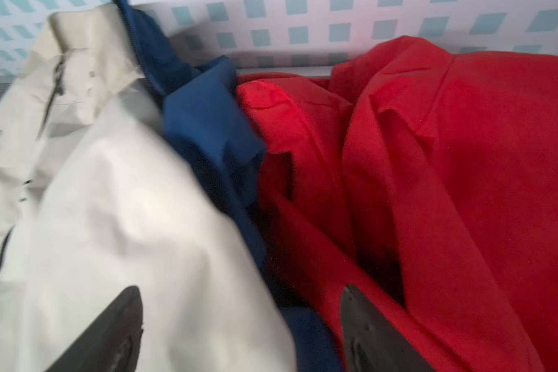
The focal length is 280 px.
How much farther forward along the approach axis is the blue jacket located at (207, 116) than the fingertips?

110 millimeters

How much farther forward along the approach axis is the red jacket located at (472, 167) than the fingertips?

73 millimeters

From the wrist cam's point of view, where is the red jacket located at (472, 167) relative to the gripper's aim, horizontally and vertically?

right by 128 millimeters; up by 11 millimeters

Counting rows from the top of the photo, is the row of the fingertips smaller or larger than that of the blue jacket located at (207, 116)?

larger

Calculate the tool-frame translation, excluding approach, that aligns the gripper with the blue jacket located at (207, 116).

left by 24 millimeters; up by 26 millimeters

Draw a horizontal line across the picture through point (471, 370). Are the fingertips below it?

no

